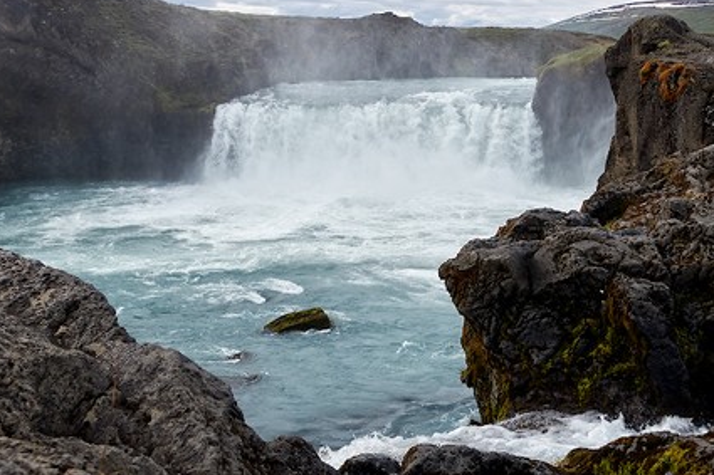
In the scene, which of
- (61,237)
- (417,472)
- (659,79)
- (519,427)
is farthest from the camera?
(61,237)

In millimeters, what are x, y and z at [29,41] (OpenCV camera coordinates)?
(-23088, -13987, 70322)

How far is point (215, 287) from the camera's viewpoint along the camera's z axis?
38.3 meters

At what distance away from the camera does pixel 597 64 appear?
6316 centimetres

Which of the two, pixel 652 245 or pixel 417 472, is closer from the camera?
pixel 417 472

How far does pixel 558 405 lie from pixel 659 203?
7.57m

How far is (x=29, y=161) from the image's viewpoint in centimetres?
7206

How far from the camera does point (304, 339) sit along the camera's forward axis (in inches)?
1239

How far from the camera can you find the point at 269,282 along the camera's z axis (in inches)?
1536

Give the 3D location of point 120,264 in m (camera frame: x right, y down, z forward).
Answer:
(-10.23, 1.11, 43.68)

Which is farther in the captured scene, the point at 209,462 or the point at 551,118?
the point at 551,118

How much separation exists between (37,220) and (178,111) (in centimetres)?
2183

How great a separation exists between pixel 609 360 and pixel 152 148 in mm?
63372

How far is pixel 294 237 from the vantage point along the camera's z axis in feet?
160

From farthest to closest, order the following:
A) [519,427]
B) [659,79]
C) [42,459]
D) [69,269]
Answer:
[69,269], [659,79], [519,427], [42,459]

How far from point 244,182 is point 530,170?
20.7 metres

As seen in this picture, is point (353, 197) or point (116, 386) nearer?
point (116, 386)

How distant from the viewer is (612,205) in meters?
24.6

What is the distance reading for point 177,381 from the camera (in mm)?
8216

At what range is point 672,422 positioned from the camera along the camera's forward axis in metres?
15.5

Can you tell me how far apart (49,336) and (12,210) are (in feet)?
178

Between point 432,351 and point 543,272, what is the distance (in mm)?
12385

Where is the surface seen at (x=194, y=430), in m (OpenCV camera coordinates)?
(-1.24, 1.47, 7.77)
